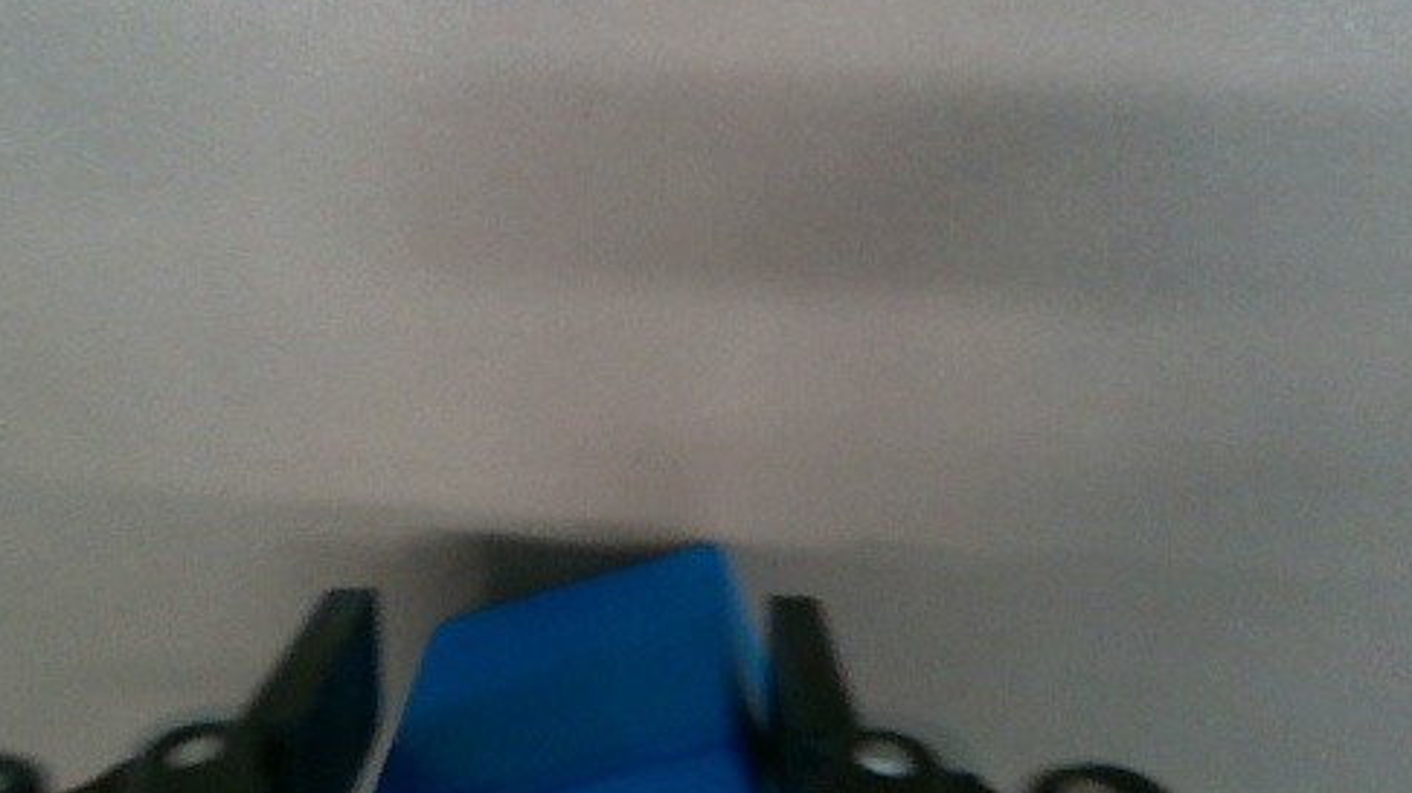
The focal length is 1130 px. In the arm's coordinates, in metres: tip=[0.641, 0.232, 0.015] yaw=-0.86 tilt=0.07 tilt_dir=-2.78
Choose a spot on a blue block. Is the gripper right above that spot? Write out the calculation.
Blue block: pixel (565, 768)
Going straight down, the gripper lands at: (578, 654)
Offset right in the image ≈ 0.001 m
Offset up in the image ≈ 0.003 m
Image right, in the arm's axes = (cos(yaw), sin(yaw)) = (cos(-0.86), sin(-0.86)) = (0.652, -0.758)
Image up, in the arm's axes = (-sin(yaw), cos(yaw)) = (0.758, 0.652)
Move = offset right × image right + offset up × image up = 0.001 × (0.652, -0.758) + 0.003 × (0.758, 0.652) = (0.003, 0.001) m
Target = tip + move = (0.641, 0.232) + (0.003, 0.001) = (0.644, 0.233) m
Distance to move = √(0.003² + 0.001²) = 0.003 m
Lined up (within 0.02 m)? 0.003 < 0.02, so yes
